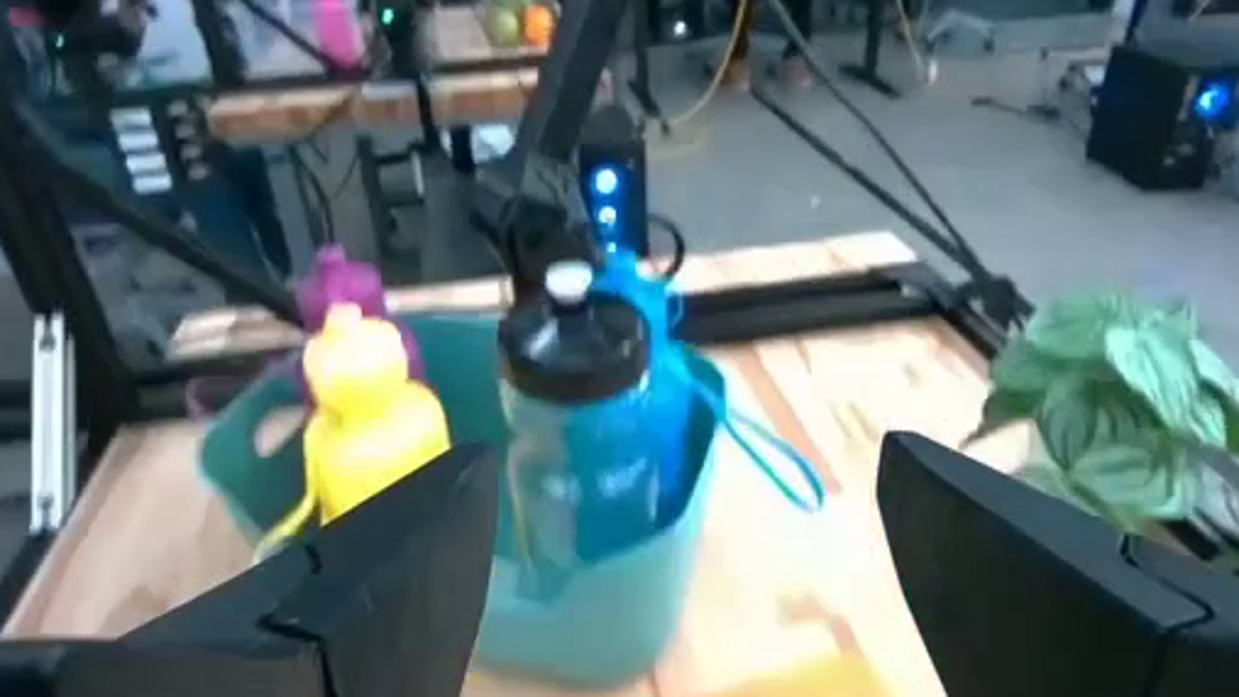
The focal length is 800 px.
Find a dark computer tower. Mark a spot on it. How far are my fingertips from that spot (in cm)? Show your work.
Where the fingertips would meet: pixel (709, 486), depth ≈ 10.9 cm
Dark computer tower: pixel (1164, 106), depth ≈ 301.0 cm
Ahead = object depth - fingertip depth = 301.0 - 10.9 = 290.1 cm
Right of the fingertips ≈ 202.5 cm
Down from the fingertips ≈ -95.2 cm
Total distance = √(ahead² + right² + down²) = √(290.1² + 202.5² + (-95.2)²) = 366.4 cm
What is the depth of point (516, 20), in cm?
176.9
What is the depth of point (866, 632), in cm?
45.4
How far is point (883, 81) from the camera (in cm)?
476.0
